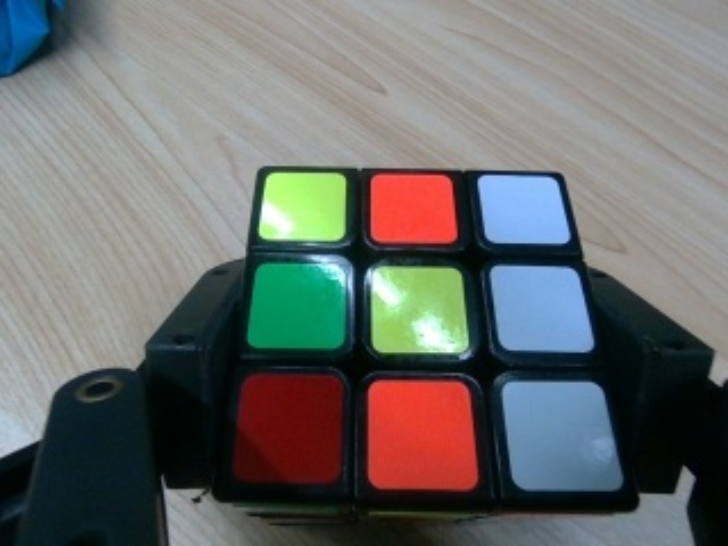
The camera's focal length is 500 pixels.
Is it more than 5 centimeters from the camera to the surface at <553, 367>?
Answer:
yes
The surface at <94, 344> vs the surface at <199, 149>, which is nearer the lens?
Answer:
surface at <94, 344>
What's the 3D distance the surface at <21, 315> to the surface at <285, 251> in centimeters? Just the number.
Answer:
10
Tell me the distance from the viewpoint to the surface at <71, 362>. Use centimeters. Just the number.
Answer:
13
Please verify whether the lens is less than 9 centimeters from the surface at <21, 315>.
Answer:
no
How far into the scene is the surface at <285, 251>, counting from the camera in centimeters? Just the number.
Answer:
8
